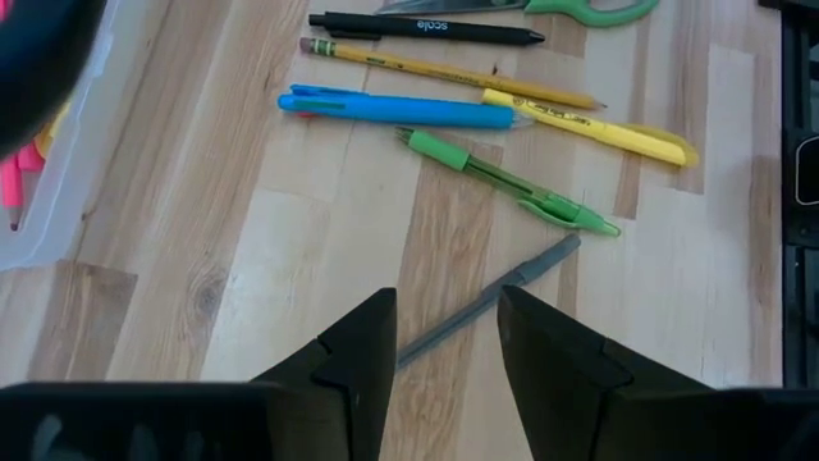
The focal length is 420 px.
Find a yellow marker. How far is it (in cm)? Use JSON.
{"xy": [595, 128], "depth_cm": 25.0}
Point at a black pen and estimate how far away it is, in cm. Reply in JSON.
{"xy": [422, 26], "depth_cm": 25.0}
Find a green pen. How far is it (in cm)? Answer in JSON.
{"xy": [504, 179], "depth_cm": 24.0}
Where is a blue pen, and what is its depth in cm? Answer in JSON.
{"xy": [398, 109], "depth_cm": 23.4}
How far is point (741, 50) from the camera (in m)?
0.284
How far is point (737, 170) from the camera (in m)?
0.265
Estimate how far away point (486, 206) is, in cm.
24.0
